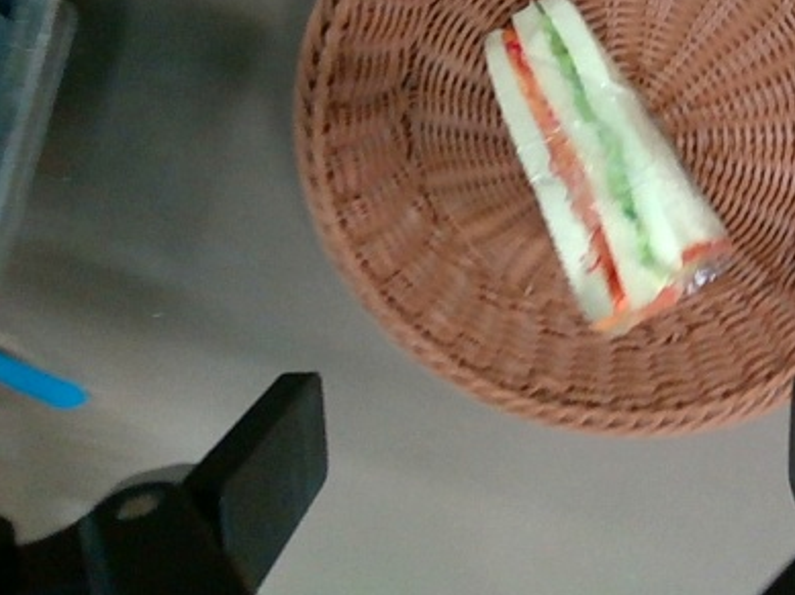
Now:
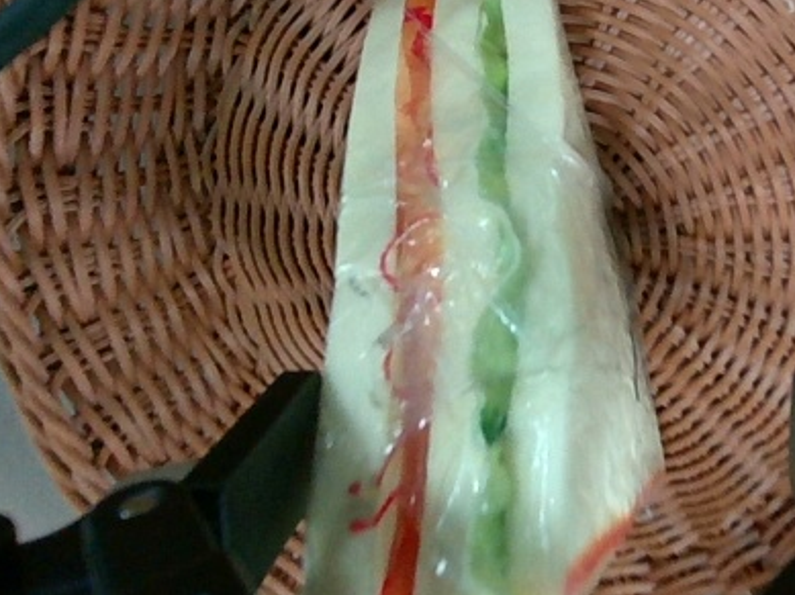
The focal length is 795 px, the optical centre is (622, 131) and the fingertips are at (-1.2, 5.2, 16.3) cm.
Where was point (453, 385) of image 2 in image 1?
[605, 203]
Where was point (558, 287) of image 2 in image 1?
[634, 147]
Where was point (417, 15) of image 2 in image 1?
[511, 46]
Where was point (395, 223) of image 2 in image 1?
[549, 150]
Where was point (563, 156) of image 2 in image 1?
[615, 90]
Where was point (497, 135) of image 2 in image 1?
[579, 92]
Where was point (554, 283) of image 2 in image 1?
[632, 146]
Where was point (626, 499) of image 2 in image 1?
[703, 232]
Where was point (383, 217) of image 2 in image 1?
[542, 149]
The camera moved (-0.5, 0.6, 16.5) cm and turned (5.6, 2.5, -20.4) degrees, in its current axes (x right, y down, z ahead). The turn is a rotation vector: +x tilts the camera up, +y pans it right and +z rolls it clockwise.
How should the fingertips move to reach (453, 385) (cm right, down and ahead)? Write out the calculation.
In image 1: (605, 203)
Lens distortion: small
Corrected for the turn = (605, 203) rotated by (-5.6, -2.5, 20.4) degrees = (532, 264)
Shift in y = 264 - 385 = -121 px
Pixels from centre = 264 - 131 = 133 px
Depth = (focal length * move down - pixels from centre * move ahead) / shift = (795 * 0.6 - 133 * 16.5) / (-121) = (477 - 2194.5) / (-121) = -1717.5 / (-121) = 14.2 cm
Right of the camera = (x - centre x) * depth / focal length = (453 - 622) * 14.2 / 795 = -3.0 cm
Down from the camera = (y - centre y) * depth / focal length = (385 - 131) * 14.2 / 795 = 4.5 cm
Offset = (right, down, depth) - fingertips = (-3.0, 4.5, 14.2) - (-1.2, 5.2, 16.3) = (-1.8, -0.7, -2.1) cm
Would closing now pinch that exact spot? maybe
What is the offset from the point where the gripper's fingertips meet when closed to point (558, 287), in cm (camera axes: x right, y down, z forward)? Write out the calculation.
In image 1: (634, 147)
Lens distortion: small
Corrected for the turn = (634, 147) rotated by (-5.6, -2.5, 20.4) degrees = (580, 221)
Shift in y = 221 - 287 = -66 px
Pixels from centre = 221 - 131 = 90 px
Depth = (focal length * move down - pixels from centre * move ahead) / shift = (795 * 0.6 - 90 * 16.5) / (-66) = (477 - 1485) / (-66) = -1008 / (-66) = 15.3 cm
Right of the camera = (x - centre x) * depth / focal length = (558 - 622) * 15.3 / 795 = -1.2 cm
Down from the camera = (y - centre y) * depth / focal length = (287 - 131) * 15.3 / 795 = 3.0 cm
Offset = (right, down, depth) - fingertips = (-1.2, 3.0, 15.3) - (-1.2, 5.2, 16.3) = (0.0, -2.2, -1.0) cm
Would closing now pinch that exact spot? no
